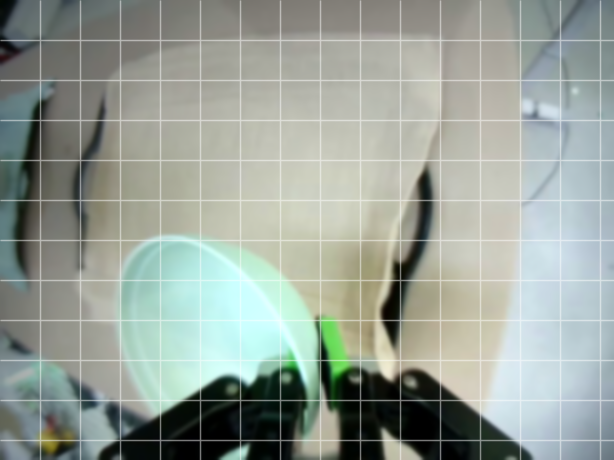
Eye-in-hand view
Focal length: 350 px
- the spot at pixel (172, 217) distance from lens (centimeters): 37
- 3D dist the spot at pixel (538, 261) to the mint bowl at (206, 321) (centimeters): 125
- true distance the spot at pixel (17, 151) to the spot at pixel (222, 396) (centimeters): 64
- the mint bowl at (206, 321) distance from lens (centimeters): 17
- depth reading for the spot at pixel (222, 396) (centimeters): 9
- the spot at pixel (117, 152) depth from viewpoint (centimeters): 38
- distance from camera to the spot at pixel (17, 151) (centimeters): 44
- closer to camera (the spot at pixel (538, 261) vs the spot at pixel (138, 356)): spot at pixel (138, 356)
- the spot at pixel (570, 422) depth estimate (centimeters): 101
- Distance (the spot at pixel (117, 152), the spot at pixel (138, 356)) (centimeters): 31
